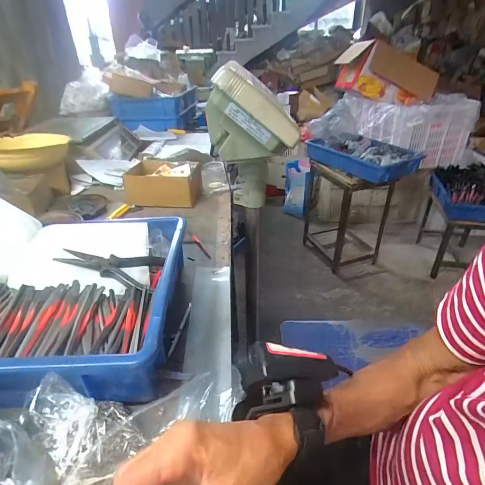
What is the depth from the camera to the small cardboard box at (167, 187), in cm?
74.1
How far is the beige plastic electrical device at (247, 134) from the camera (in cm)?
56.8
